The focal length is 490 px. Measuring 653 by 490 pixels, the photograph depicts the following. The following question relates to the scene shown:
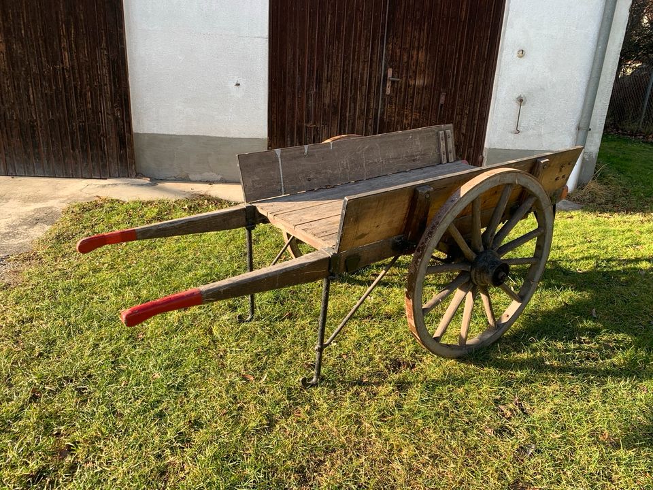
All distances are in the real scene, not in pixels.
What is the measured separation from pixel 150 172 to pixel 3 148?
1826mm

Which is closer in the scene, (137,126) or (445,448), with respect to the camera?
(445,448)

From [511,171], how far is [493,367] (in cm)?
112

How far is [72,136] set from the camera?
621 cm

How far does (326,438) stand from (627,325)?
7.22 ft

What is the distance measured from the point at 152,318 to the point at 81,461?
1140 mm

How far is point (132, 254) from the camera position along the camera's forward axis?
412cm

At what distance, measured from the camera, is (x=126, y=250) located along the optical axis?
420 cm

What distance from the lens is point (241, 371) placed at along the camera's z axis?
2768 mm

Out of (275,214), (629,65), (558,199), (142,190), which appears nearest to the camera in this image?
(275,214)

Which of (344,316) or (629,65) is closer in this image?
(344,316)

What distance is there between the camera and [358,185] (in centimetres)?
318

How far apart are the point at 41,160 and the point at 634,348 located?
6635mm

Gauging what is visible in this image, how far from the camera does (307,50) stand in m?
6.12

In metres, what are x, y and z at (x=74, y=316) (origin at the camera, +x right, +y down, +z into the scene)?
(-1.64, 0.47, 3.19)

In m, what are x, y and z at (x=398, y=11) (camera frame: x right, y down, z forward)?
(0.90, -2.89, 6.07)

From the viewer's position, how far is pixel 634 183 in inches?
265

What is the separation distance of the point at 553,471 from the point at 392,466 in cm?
71

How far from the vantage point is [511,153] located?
6320 millimetres

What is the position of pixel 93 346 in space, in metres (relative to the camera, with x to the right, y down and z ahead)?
(-1.38, 0.60, 2.92)

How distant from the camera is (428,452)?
227 cm

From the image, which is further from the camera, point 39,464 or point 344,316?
point 344,316

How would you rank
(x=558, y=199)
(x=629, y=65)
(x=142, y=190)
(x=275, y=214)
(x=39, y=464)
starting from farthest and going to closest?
(x=629, y=65)
(x=142, y=190)
(x=558, y=199)
(x=275, y=214)
(x=39, y=464)
